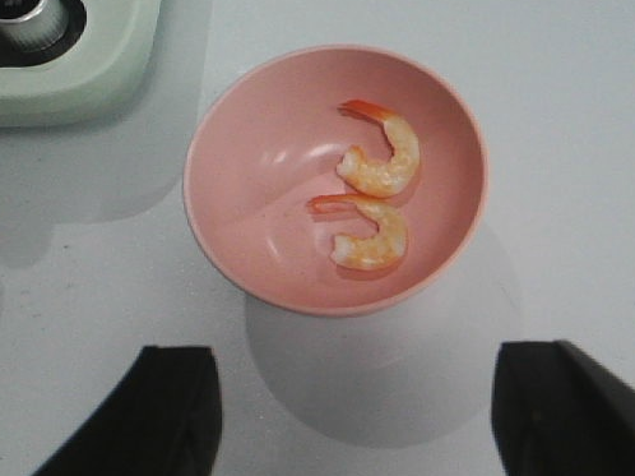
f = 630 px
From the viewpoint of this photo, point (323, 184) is 32.9 cm away.
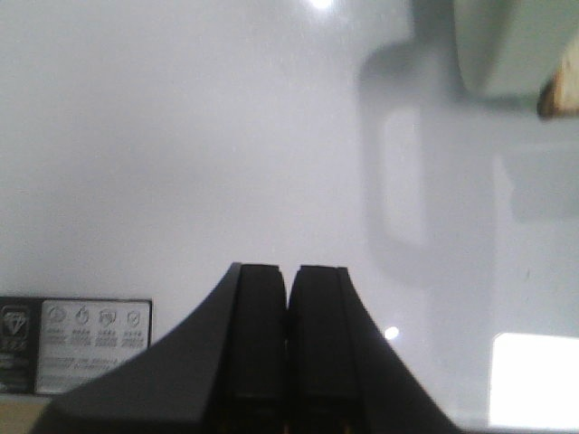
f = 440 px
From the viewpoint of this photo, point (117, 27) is 36.3 cm away.
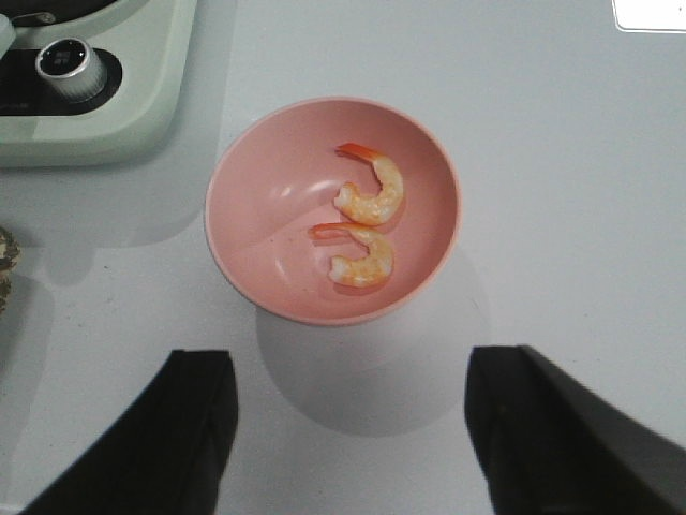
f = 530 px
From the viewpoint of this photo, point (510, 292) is 31.2 cm away.
